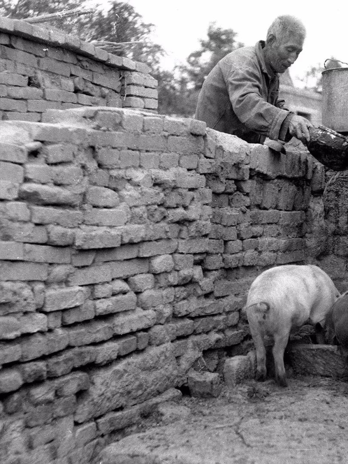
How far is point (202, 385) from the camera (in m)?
4.59
